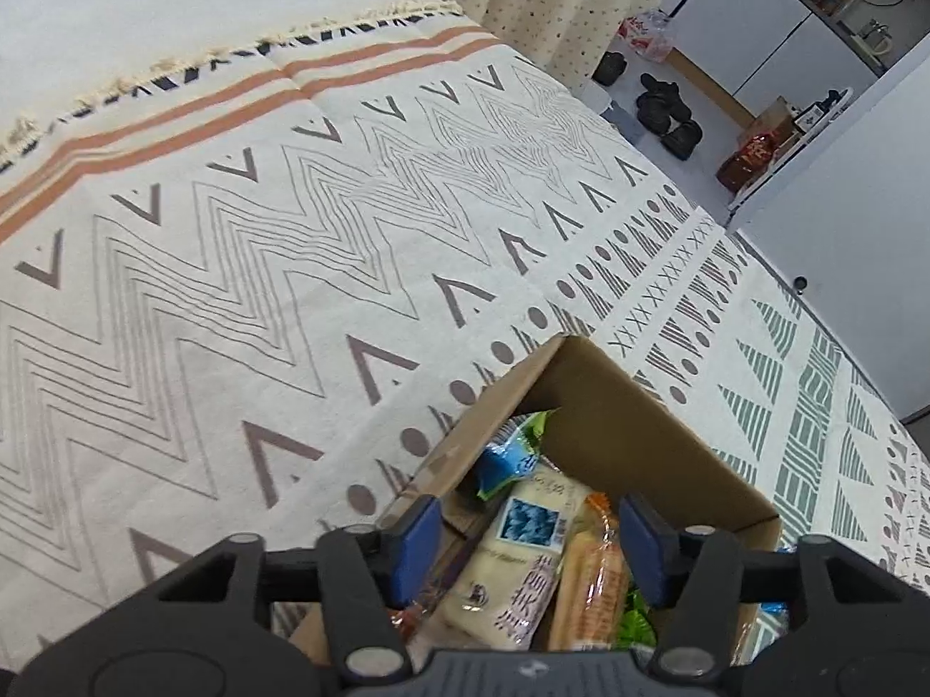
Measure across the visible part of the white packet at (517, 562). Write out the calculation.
Actual size ≈ 4.1 cm
Edges: (481, 540), (556, 586)
Size in the image = sqrt((556 - 481)^2 + (586 - 540)^2) = 88 px
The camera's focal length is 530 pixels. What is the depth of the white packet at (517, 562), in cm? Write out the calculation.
Depth = focal length * actual size / size in the image = 530 * 4.1 / 88 = 24.7 cm
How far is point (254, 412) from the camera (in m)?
0.248
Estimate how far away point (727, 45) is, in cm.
206.9
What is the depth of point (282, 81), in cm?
37.4
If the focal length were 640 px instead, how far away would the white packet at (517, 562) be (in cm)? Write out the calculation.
Depth = focal length * actual size / size in the image = 640 * 4.1 / 88 = 29.8 cm
